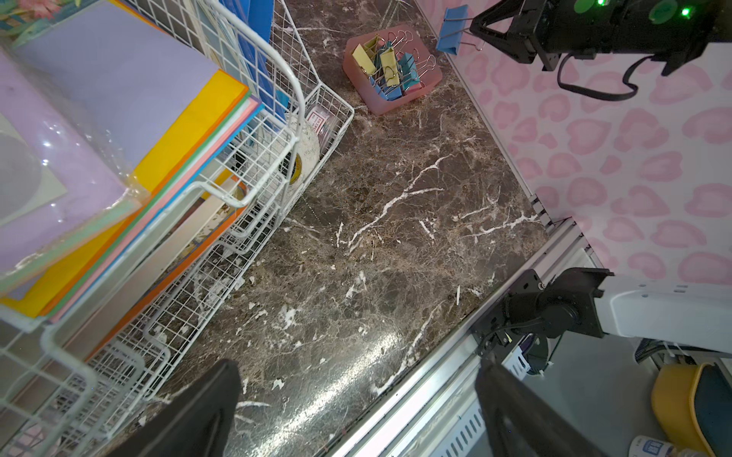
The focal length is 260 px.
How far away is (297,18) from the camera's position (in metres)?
0.479

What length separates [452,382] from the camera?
39.1 centimetres

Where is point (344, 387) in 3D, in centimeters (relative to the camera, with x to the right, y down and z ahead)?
(-1.7, 19.7, 33.6)

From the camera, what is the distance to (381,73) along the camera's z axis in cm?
46.8

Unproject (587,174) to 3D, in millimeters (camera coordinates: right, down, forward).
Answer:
(510, -110, 567)

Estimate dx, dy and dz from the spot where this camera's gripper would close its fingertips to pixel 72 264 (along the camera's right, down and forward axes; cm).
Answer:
(-12.8, -3.5, 1.9)

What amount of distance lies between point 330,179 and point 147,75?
27.3 centimetres

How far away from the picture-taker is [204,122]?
15.1 cm

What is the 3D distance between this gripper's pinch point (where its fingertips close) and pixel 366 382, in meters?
0.292

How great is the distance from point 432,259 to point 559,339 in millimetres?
302

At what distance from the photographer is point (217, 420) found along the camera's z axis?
0.080m

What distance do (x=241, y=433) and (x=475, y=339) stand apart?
0.358 meters

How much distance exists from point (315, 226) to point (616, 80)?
0.611 meters

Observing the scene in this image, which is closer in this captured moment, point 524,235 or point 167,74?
point 167,74

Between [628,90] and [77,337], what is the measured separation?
787 millimetres

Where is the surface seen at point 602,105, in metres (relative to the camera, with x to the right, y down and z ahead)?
(0.485, -0.227, 0.506)

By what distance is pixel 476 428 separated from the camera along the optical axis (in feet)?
1.259

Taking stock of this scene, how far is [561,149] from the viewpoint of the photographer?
58.5 centimetres

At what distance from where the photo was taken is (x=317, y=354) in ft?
1.099

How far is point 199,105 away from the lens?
15.3 centimetres

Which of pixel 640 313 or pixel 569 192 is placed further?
pixel 569 192

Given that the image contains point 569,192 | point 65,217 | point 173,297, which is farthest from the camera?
point 569,192

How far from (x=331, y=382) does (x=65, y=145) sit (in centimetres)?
32.6

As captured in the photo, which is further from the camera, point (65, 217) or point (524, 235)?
point (524, 235)

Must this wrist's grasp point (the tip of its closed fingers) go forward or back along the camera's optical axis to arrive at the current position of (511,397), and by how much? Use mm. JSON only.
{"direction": "back", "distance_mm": 17}

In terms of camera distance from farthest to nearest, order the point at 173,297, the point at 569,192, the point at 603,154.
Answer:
the point at 569,192, the point at 603,154, the point at 173,297

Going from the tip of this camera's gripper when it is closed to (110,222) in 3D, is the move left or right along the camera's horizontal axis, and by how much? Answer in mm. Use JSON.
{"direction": "left", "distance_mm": 113}
